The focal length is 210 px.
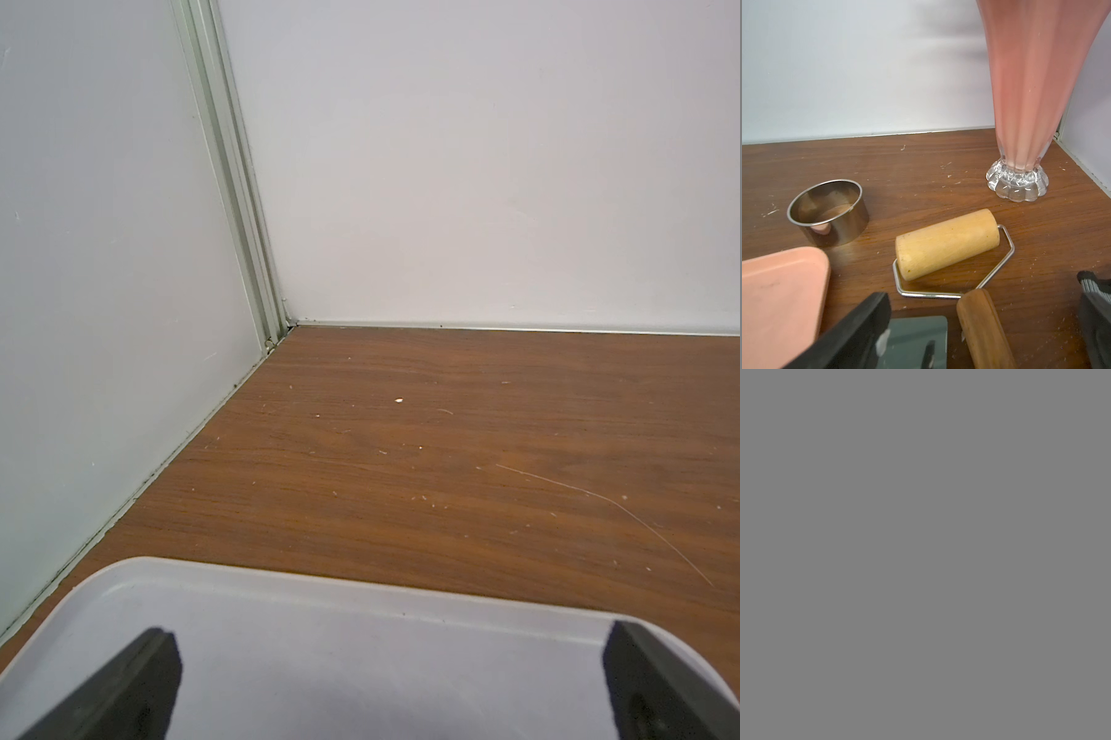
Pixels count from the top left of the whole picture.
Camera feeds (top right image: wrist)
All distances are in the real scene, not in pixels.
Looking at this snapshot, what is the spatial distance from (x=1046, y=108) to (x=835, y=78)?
421 mm

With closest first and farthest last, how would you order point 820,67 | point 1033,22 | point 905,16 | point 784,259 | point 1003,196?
1. point 1033,22
2. point 784,259
3. point 1003,196
4. point 905,16
5. point 820,67

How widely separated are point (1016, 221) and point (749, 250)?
308 mm

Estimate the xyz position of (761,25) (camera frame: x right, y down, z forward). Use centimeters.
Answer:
(-26.7, -25.0, 42.8)

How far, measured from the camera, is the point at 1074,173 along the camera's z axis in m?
0.316

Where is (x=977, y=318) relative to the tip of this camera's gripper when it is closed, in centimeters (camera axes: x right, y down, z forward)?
(1.5, 4.1, 5.6)

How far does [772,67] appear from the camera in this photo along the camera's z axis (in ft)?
1.505

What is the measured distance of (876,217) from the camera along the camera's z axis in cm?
29.2

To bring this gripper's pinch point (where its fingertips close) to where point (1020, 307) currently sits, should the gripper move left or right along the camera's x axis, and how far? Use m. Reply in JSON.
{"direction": "right", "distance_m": 0.060}

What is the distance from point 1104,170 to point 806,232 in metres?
0.453

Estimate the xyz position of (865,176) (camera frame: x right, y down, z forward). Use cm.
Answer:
(-9.5, -1.2, 37.5)

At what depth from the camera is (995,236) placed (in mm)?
195

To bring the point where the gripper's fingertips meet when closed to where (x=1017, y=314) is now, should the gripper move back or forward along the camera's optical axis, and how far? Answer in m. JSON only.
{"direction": "forward", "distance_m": 0.073}

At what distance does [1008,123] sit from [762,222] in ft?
1.076

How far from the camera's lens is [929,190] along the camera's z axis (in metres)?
0.324

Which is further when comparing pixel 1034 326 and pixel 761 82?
pixel 761 82

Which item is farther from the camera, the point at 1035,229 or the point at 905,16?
the point at 905,16

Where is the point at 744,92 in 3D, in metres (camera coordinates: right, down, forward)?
(-0.330, -0.160, 0.483)

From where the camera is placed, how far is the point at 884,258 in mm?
237

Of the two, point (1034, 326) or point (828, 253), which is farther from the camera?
point (828, 253)

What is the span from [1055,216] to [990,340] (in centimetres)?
17.9

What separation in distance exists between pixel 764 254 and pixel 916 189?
0.589ft

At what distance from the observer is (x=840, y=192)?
0.315 meters

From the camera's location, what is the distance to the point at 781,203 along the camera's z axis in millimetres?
345

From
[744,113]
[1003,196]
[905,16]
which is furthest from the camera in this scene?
[744,113]

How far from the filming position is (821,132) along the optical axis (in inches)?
20.27

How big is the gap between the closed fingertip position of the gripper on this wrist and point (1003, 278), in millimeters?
119
